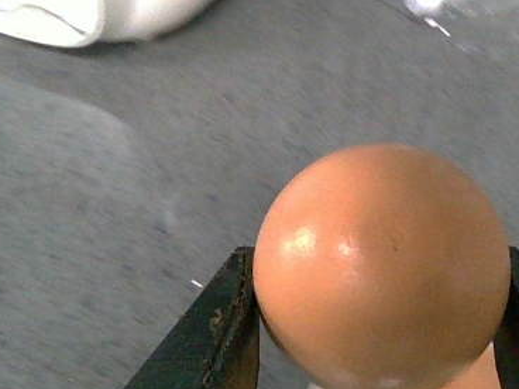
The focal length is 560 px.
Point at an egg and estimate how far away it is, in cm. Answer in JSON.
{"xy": [382, 257], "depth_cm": 8.2}
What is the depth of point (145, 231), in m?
0.281
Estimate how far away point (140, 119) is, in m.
0.332
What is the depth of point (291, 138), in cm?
32.5
